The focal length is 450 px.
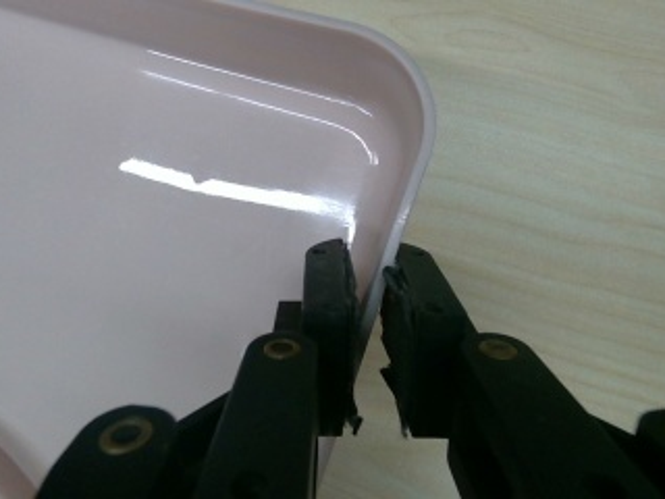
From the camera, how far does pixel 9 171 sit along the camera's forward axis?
18.2cm

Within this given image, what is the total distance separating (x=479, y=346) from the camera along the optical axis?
7.3 centimetres

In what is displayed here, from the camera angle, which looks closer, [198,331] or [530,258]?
[198,331]

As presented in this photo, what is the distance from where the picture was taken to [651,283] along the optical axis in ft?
0.608

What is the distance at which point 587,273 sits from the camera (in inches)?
7.42

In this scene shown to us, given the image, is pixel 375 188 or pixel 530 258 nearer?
pixel 375 188

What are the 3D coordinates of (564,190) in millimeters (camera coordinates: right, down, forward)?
(98, -25, 192)

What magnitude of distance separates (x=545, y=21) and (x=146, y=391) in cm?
22.7

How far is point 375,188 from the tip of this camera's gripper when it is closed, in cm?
5.8

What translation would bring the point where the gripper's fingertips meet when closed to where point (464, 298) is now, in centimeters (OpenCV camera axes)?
(4.9, 1.4, 8.2)

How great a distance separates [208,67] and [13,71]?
0.085 m

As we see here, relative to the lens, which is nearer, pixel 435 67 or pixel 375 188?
pixel 375 188

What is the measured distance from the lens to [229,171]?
0.171 metres

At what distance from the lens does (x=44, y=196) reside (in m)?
0.180

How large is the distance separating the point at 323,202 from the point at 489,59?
0.340ft

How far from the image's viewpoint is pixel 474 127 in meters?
0.198

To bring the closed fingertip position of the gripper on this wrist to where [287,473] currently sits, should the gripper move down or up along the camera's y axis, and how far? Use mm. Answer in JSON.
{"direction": "down", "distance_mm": 18}

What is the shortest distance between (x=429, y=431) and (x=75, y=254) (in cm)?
15.6

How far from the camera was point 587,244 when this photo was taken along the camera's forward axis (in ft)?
0.621

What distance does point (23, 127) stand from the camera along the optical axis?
0.182m

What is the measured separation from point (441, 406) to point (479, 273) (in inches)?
4.93

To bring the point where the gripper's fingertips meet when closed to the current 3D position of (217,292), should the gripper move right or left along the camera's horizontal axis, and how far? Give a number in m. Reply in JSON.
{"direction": "left", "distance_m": 0.051}

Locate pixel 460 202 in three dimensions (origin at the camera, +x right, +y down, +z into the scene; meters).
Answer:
(0.055, -0.020, 0.197)

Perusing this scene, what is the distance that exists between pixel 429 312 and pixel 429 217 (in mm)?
127

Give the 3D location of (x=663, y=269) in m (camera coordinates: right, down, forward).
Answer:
(0.135, 0.008, 0.185)
